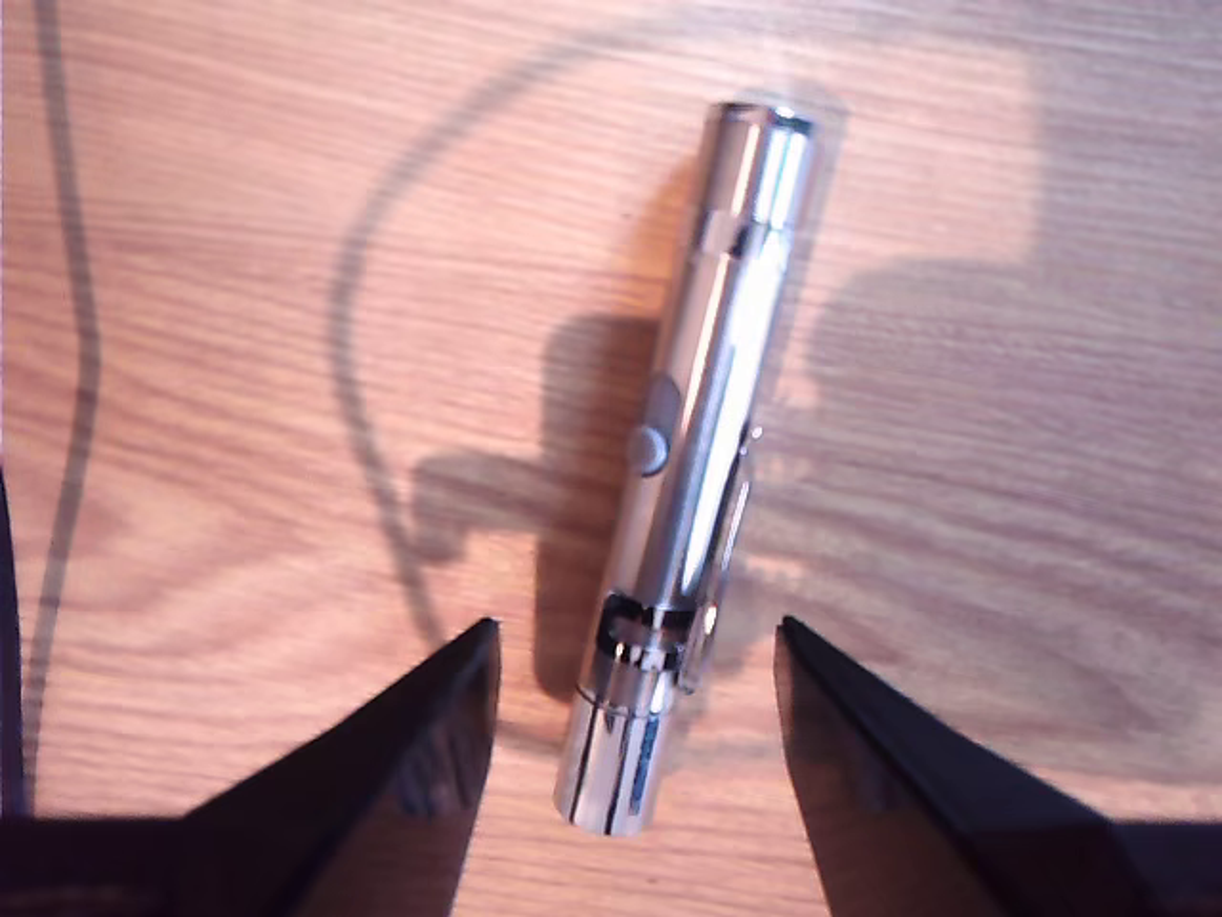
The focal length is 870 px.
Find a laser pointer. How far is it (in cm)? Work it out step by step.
Pixel: (682, 467)
Opposite edges: (607, 833), (776, 103)
Span in pixels = sqrt((776 - 607)**2 + (833 - 103)**2) = 749 px
Physical span ~ 11.3 cm
Depth = focal length * physical span / span in pixels = 870 * 11.3 / 749 = 13.1 cm
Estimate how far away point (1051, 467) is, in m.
0.131
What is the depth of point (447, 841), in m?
0.105
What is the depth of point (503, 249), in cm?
13.9
